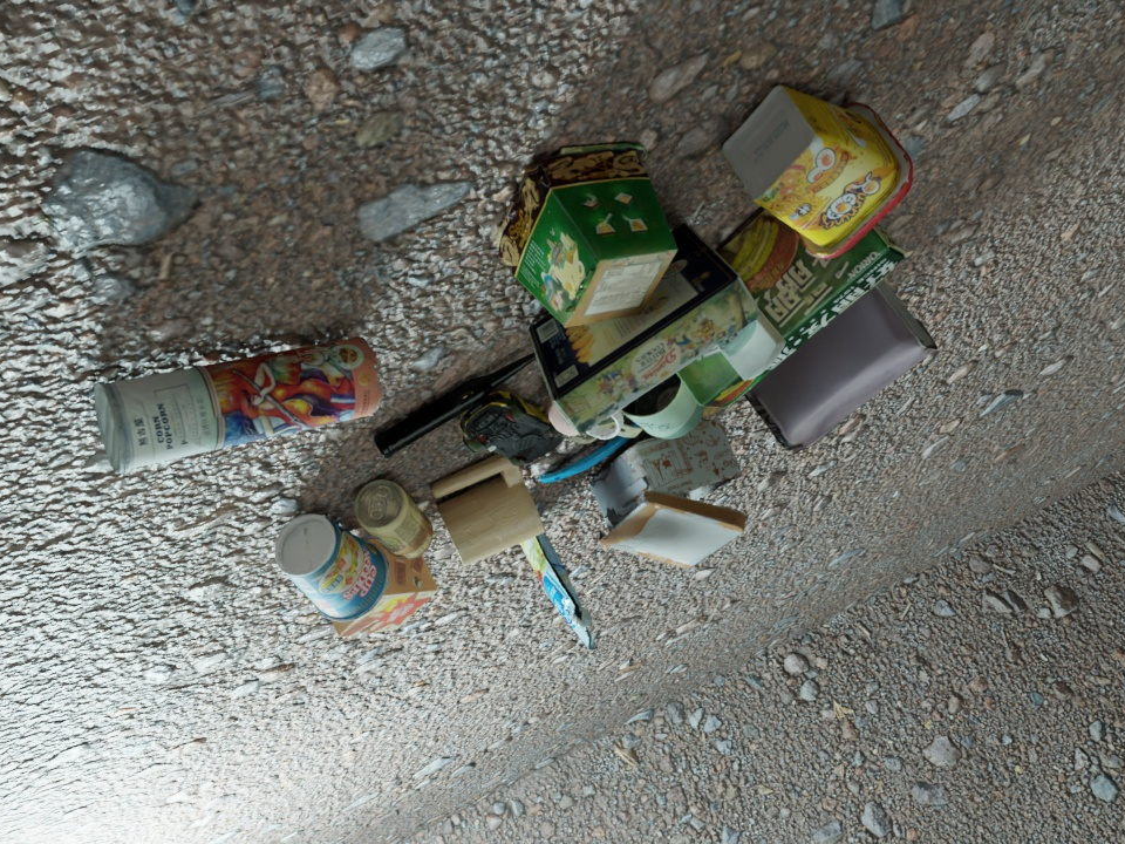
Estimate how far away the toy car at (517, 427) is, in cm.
114.3
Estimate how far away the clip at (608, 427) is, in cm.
123.3
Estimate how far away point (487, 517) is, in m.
1.204
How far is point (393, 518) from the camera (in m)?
1.149
